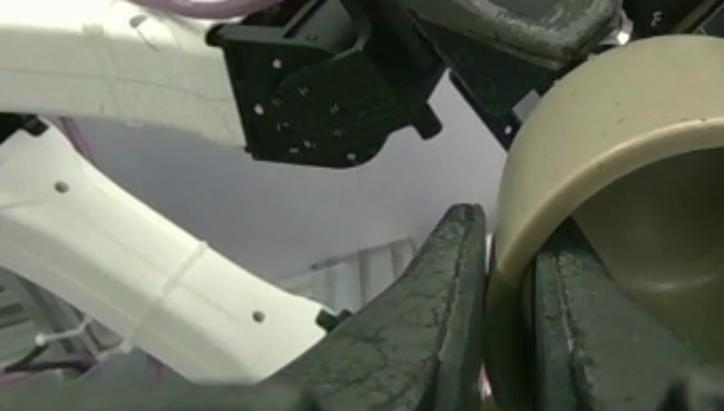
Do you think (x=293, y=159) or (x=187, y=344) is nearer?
(x=293, y=159)

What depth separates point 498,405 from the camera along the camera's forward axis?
0.420ft

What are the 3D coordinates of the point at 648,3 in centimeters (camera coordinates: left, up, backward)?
(-8.6, 6.1, -26.5)

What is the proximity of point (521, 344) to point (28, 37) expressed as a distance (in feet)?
1.115

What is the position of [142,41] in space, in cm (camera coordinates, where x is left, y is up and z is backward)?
(8.6, 6.6, -38.4)

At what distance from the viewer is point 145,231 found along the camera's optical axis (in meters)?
0.505

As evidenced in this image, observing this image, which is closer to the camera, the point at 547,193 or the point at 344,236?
the point at 547,193

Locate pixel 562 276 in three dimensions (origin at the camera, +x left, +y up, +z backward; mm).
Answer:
(-25, -9, -112)

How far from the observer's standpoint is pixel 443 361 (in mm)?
89

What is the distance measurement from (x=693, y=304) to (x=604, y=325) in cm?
8.0

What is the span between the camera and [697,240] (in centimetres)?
16.6

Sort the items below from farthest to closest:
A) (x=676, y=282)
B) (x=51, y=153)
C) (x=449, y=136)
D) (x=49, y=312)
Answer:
(x=49, y=312) > (x=449, y=136) > (x=51, y=153) > (x=676, y=282)

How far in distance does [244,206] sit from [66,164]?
321 mm

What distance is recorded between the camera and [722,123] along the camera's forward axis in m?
0.110

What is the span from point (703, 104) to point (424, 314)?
4.7 centimetres

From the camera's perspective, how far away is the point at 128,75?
39.9 cm

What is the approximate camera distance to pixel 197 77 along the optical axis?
381 mm

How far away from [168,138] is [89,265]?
298mm

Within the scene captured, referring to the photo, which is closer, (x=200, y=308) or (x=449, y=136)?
(x=200, y=308)

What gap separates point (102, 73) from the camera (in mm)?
405

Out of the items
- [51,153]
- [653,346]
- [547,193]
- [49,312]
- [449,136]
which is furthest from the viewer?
[49,312]

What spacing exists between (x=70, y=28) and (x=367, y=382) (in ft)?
1.144

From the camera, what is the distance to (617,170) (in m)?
0.114
